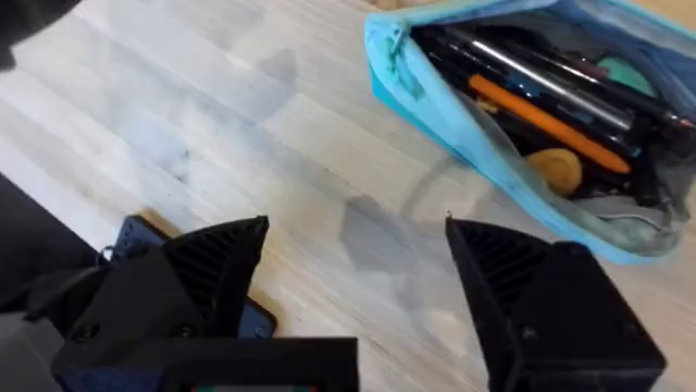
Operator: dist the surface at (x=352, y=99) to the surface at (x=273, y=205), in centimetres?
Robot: 12.3cm
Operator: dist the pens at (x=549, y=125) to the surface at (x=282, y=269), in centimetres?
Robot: 25.6cm
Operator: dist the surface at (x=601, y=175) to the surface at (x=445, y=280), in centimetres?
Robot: 13.8cm
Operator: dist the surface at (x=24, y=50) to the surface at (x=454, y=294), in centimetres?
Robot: 55.1cm
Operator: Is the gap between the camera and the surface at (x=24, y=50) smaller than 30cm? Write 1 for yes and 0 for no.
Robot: 0
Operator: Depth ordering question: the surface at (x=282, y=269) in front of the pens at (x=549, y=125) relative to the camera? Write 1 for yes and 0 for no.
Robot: 0
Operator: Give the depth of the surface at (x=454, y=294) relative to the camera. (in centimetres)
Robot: 32.4cm
